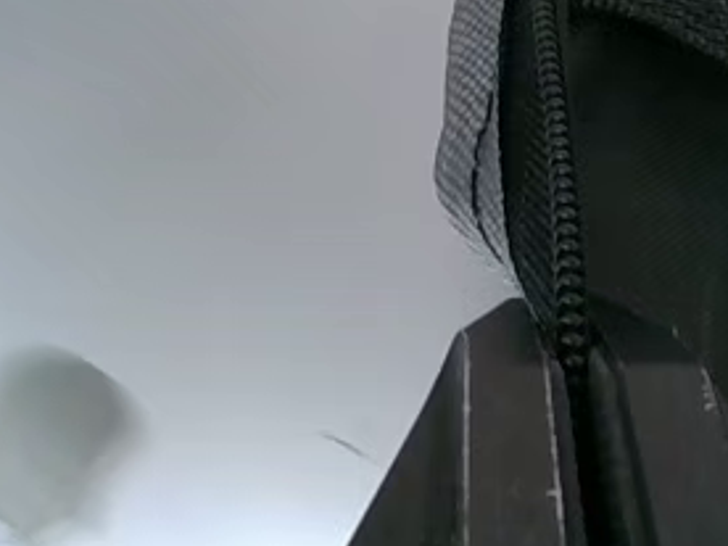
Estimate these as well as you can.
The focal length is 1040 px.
Is pixel (481, 441) less than 10 centimeters from the camera? Write 1 for yes and 0 for no.
1

Is pixel (710, 497) less than 10 centimeters away from where the picture was taken? Write 1 for yes and 0 for no.
1

How far into the scene is pixel (394, 507), counting from the camera?
6.9 centimeters

Depth to pixel (27, 520), please.
20.3 centimeters

Find the depth of pixel (568, 431).
7.1 centimeters

How far back from the lens is pixel (491, 544)?
6.3 centimeters

